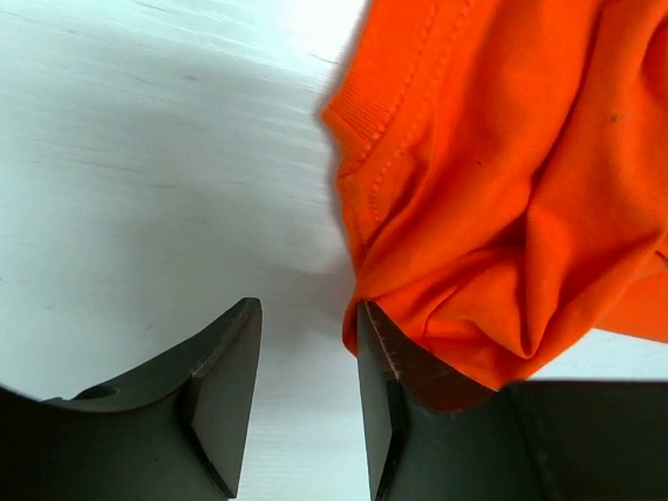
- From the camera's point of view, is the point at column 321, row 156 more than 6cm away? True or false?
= True
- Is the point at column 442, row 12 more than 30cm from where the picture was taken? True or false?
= False
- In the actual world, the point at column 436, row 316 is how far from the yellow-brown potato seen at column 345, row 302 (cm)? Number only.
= Not in frame
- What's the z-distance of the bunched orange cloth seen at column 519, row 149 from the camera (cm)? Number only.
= 13.5
